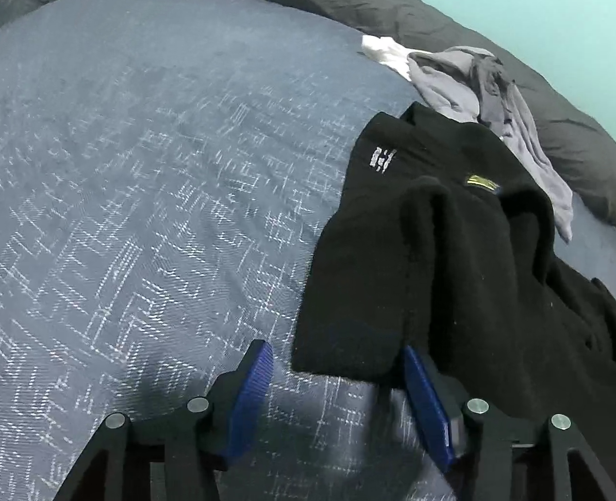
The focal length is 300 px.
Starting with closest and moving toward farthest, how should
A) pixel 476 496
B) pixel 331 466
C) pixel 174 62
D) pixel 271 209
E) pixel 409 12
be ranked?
pixel 476 496 → pixel 331 466 → pixel 271 209 → pixel 174 62 → pixel 409 12

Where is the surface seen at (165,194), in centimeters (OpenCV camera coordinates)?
(-7.7, -3.1, 14.6)

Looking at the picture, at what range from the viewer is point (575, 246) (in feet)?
1.33

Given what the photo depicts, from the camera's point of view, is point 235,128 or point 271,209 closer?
point 271,209

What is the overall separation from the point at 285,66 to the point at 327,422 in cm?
34.8

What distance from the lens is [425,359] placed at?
3.77 inches

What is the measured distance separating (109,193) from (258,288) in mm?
97

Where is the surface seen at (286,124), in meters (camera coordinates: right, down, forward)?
(-0.019, -0.101, 0.226)

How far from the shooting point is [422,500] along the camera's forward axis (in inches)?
4.10

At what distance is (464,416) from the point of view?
6.5 cm

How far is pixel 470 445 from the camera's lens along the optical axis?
0.183 feet

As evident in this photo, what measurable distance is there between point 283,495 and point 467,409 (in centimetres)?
8.1

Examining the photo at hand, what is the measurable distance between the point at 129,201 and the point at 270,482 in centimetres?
14.6

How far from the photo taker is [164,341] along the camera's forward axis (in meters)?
0.11

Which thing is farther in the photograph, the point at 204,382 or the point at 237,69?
the point at 237,69

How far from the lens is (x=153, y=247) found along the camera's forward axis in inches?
5.03

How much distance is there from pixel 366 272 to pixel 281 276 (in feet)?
0.14

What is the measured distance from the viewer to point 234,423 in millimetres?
70

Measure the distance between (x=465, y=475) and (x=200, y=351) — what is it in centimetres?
10.3

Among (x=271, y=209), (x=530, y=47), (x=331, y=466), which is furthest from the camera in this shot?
(x=530, y=47)

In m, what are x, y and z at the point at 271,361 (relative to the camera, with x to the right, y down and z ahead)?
(-0.016, 0.046, 0.118)

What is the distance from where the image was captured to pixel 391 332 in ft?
0.39
